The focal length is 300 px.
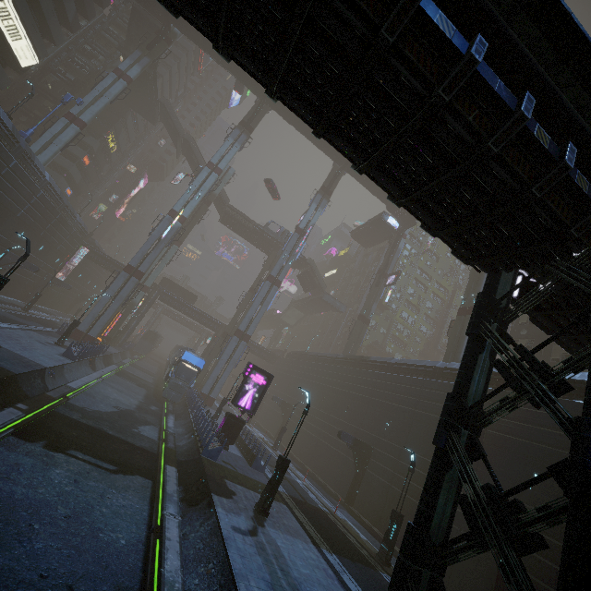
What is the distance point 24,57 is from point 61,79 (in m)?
13.8

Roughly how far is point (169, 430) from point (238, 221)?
42355 millimetres

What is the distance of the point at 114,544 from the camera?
8.70 meters

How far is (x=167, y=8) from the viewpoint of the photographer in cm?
609

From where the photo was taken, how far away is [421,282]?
6900 cm

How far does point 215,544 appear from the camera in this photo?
9766 mm

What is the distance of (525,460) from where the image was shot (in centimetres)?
1666

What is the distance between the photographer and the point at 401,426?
25.2 meters

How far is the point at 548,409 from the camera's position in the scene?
5.70 metres

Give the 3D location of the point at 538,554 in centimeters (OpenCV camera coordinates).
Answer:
(1169, 1244, 1420)

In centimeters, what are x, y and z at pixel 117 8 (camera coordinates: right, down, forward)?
(-3021, -4873, 5022)

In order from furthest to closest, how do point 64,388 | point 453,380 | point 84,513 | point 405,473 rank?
point 453,380, point 405,473, point 64,388, point 84,513

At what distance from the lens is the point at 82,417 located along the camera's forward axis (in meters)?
16.4

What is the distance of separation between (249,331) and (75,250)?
31.8 meters

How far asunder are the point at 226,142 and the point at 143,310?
31142 mm

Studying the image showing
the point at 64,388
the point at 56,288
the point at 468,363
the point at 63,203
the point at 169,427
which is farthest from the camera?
the point at 56,288

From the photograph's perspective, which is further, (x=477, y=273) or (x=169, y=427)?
(x=477, y=273)

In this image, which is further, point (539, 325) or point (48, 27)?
point (48, 27)

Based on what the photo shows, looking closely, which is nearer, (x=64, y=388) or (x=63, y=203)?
(x=64, y=388)

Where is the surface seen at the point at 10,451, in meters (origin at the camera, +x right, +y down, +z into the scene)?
(-9.99, 5.45, 10.36)

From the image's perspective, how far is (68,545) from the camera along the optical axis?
309 inches

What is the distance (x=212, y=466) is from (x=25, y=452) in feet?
27.4

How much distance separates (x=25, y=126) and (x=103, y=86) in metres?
17.2
